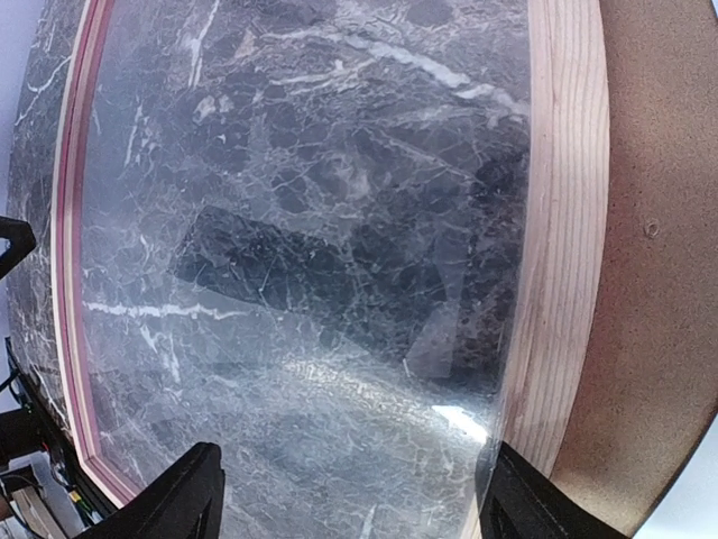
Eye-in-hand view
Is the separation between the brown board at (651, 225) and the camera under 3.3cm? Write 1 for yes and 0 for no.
0
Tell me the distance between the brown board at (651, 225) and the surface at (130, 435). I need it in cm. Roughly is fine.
31
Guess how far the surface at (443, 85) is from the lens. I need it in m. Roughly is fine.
0.11
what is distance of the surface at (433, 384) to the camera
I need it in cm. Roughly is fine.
12
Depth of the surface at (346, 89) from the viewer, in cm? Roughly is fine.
13
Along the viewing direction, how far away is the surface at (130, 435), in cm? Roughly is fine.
23
